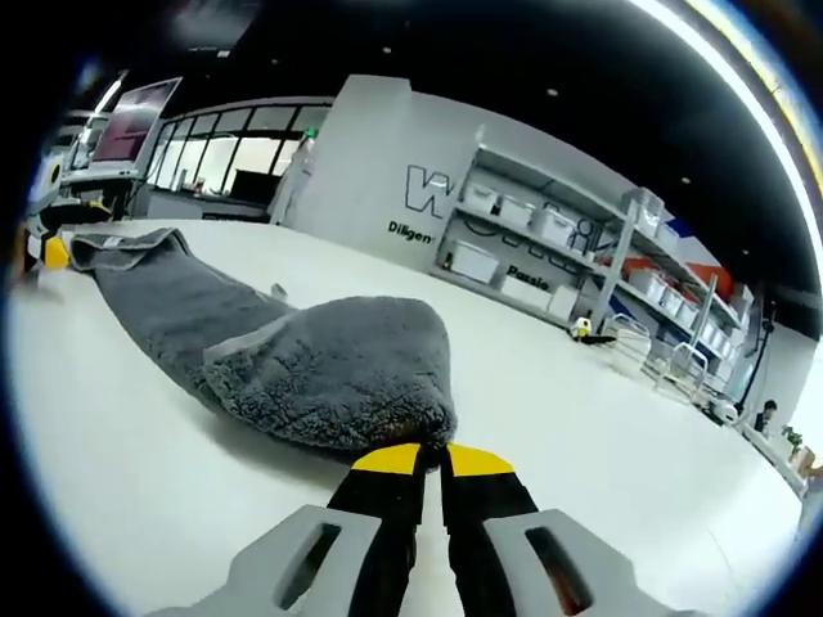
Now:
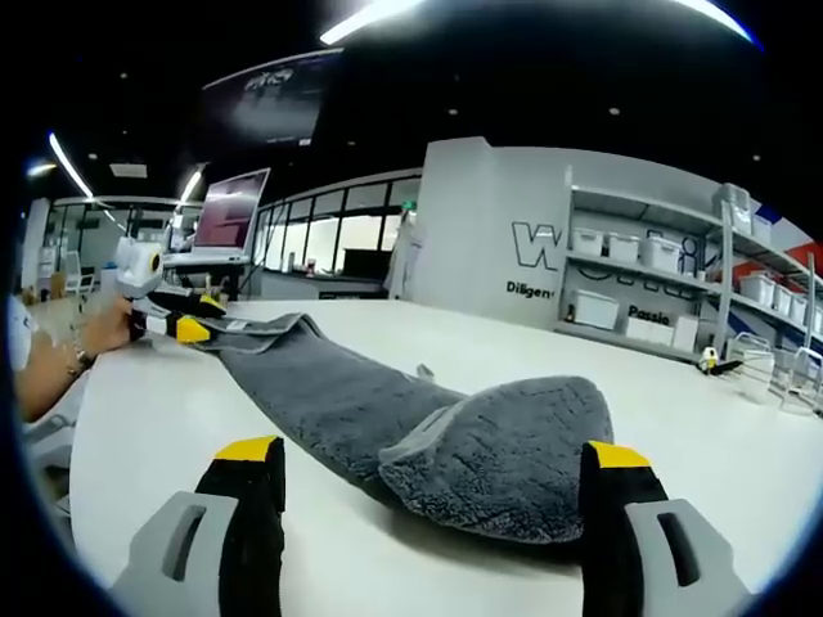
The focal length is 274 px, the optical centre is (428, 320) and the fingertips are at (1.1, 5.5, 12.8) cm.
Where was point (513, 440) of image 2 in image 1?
[336, 345]
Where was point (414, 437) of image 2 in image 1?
[239, 339]
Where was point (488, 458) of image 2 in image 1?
[304, 358]
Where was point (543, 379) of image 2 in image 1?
[381, 297]
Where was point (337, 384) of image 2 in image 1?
[191, 298]
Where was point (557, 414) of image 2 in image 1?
[388, 326]
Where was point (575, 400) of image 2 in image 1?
[409, 315]
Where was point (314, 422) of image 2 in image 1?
[163, 331]
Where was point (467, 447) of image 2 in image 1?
[286, 348]
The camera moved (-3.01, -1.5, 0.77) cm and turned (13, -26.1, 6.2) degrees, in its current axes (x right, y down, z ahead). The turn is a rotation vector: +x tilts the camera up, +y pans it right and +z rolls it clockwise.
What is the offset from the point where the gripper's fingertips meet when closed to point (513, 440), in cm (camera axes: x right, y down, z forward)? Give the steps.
In image 1: (336, 345)
Lens distortion: too large to triangulate
Depth by eye: about 15.0 cm
Right of the camera: about 5.2 cm
Down from the camera: about 7.3 cm
Offset = (right, down, depth) - fingertips = (5.2, 7.3, 15.0) - (1.1, 5.5, 12.8) = (4.1, 1.8, 2.2) cm
Would closing now pinch that exact spot? no
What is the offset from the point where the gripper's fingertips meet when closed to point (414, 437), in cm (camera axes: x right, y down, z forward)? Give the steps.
In image 1: (239, 339)
Lens distortion: too large to triangulate
Depth by eye: about 15.8 cm
Right of the camera: about -0.9 cm
Down from the camera: about 7.2 cm
Offset = (right, down, depth) - fingertips = (-0.9, 7.2, 15.8) - (1.1, 5.5, 12.8) = (-2.0, 1.7, 3.0) cm
Would closing now pinch that exact spot? no
